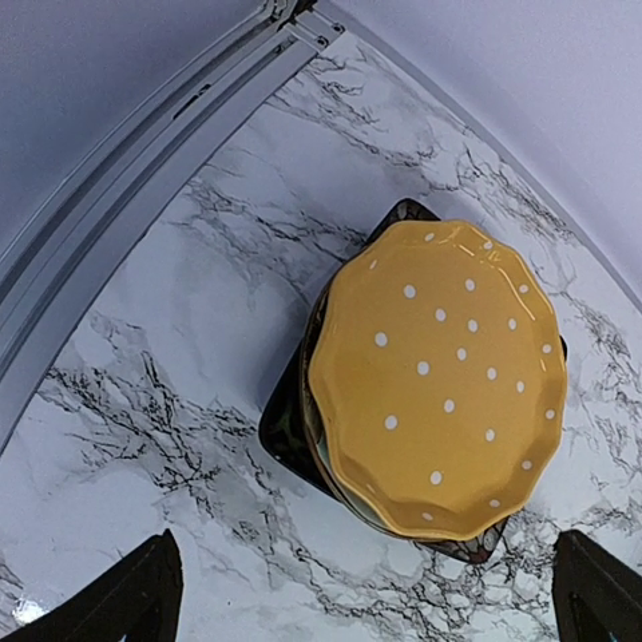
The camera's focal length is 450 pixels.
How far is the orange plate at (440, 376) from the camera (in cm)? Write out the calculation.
Real size ≈ 18.8 cm
Opposite edges: (438, 222), (438, 538)
Size in the image = 538 - 222 = 316 px
Depth = focal length · real size / size in the image = 450 · 18.8 / 316 = 26.8 cm
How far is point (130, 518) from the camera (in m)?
0.21
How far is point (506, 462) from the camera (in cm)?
28.8
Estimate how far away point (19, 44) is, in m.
0.13
